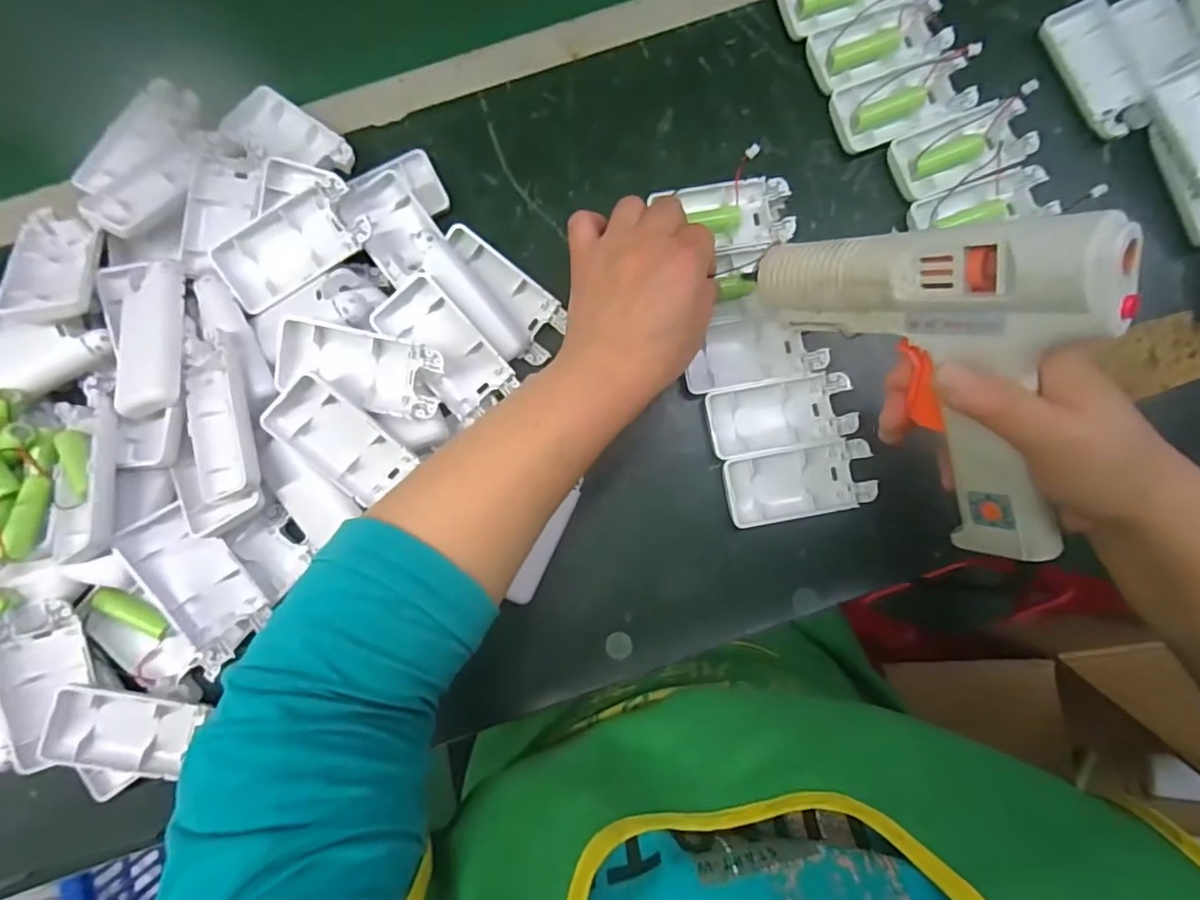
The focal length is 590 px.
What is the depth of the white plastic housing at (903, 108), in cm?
40.2
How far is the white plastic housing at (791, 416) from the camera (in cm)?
38.1
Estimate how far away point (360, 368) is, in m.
0.337
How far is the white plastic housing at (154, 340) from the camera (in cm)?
34.9
